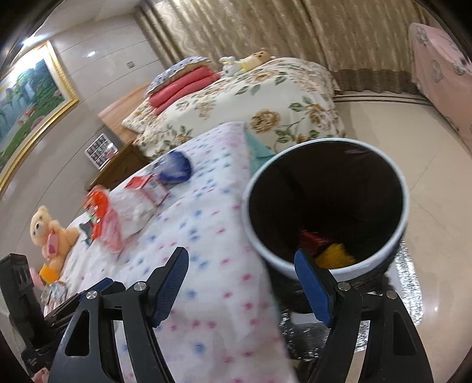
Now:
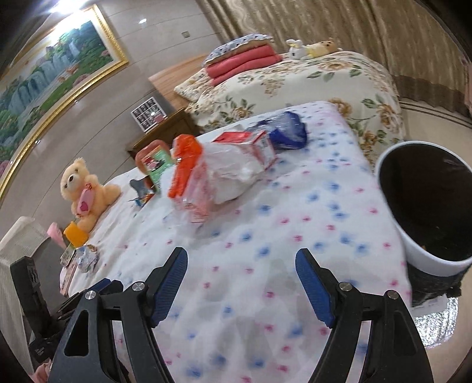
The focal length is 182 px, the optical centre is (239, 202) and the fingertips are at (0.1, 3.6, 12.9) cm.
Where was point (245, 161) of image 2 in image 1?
[138, 203]
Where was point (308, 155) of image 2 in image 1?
[189, 186]
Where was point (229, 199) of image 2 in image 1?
[132, 233]
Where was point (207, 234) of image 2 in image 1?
[122, 261]
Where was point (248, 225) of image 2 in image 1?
[143, 252]
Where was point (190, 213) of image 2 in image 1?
[108, 247]
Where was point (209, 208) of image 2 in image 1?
[123, 242]
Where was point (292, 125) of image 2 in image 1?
[175, 163]
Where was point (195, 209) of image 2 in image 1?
[110, 244]
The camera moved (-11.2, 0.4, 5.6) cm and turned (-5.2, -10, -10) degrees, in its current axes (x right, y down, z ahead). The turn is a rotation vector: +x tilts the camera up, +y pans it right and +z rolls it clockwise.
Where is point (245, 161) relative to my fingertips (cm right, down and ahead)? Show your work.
Same point in image 1: (138, 203)
Lens distortion: too large to triangulate
Depth ≈ 20.4 cm
Right of the camera = (x - centre x) · depth / focal length = (245 - 239) · 20.4 / 182 = 0.7 cm
Down from the camera = (y - centre y) · depth / focal length = (161 - 202) · 20.4 / 182 = -4.6 cm
Offset = (right, down, depth) - fingertips = (0.7, -4.6, 20.4) - (0.1, 3.6, 12.9) = (0.6, -8.2, 7.5) cm
Would the fingertips close on that exact spot? no
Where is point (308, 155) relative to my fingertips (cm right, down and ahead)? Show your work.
Same point in image 1: (189, 186)
Lens distortion: too large to triangulate
Depth ≈ 22.0 cm
Right of the camera ≈ 9.0 cm
Down from the camera ≈ -6.1 cm
Offset = (right, down, depth) - fingertips = (9.0, -6.1, 22.0) - (0.1, 3.6, 12.9) = (8.9, -9.7, 9.1) cm
Would the fingertips close on that exact spot? no
